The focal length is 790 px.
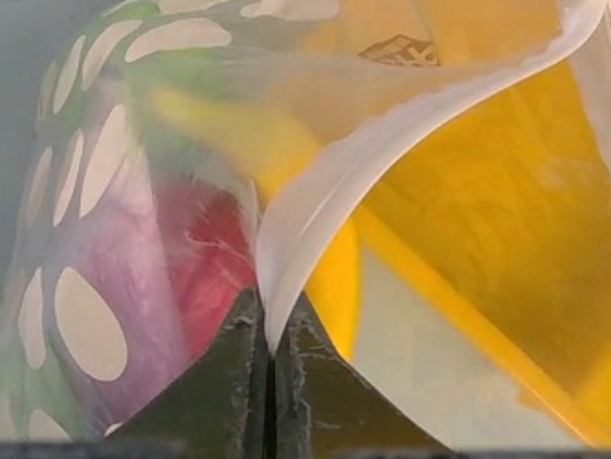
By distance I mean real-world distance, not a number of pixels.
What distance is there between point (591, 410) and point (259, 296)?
326mm

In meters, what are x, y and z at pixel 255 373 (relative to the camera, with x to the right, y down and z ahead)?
(-0.006, 0.018, 0.102)

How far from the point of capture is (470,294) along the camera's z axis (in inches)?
15.81

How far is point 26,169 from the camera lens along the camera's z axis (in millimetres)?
345

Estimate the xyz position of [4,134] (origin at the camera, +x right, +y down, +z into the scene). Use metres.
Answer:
(-0.133, -0.042, 0.343)

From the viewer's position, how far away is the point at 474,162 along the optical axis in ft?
1.32

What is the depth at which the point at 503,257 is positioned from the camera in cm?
40.8

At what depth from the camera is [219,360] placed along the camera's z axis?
0.346 feet

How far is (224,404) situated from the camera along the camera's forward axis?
9.0cm

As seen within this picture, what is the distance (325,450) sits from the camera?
0.255ft

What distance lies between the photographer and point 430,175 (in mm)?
396

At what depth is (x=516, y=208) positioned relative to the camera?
1.346 ft

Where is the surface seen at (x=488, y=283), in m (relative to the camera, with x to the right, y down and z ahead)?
(0.093, 0.027, 0.405)
